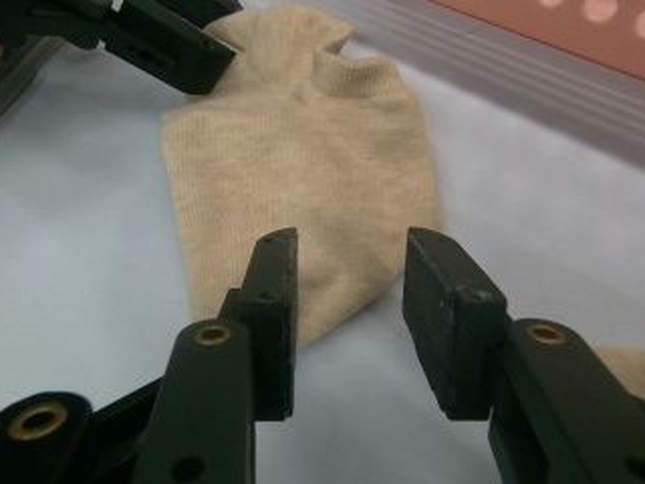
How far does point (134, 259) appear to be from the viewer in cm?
15.9

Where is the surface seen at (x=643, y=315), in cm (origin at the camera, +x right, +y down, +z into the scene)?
(8.9, 2.0, 12.2)

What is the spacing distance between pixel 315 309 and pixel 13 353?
0.12 meters

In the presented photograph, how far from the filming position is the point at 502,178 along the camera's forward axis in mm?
143

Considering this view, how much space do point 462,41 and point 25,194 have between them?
0.19 metres

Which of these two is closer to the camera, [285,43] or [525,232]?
[525,232]

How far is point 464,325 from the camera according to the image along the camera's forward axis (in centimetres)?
7.2

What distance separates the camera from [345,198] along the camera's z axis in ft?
0.39

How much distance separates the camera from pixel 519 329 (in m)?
0.07

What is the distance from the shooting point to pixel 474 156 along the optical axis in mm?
148

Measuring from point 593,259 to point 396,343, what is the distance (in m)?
0.06

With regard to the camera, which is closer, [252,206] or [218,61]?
[252,206]

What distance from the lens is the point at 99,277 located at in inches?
6.28

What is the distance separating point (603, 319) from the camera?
0.12 metres

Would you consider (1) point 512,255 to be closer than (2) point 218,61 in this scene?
Yes

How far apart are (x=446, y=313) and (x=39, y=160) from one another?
0.19 m

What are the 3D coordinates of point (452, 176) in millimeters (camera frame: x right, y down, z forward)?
(43, -22, 147)

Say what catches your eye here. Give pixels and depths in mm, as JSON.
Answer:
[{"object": "sock", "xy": [303, 152], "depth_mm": 127}]
